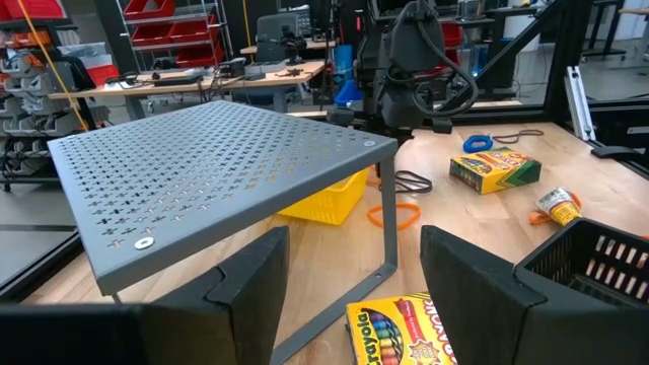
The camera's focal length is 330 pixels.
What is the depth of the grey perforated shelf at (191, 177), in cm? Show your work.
Actual size ≈ 20.6 cm
Edges: (75, 219), (333, 126)
Size in pixels = √((333 − 75)² + (219 − 126)²) = 274 px
Depth = focal length × actual size ÷ size in pixels = 330 × 20.6 ÷ 274 = 24.8 cm
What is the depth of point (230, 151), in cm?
27.1
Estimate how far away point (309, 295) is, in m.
0.307
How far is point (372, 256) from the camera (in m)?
0.350
